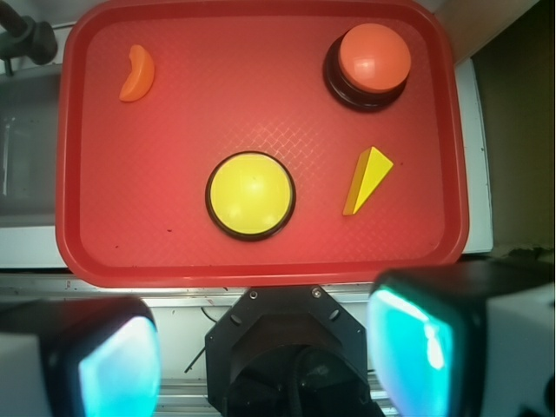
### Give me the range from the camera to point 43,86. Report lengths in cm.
Approximately 31.3 cm.

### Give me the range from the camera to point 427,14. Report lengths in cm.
Approximately 29.2 cm.

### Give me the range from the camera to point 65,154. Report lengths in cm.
Approximately 28.4 cm.

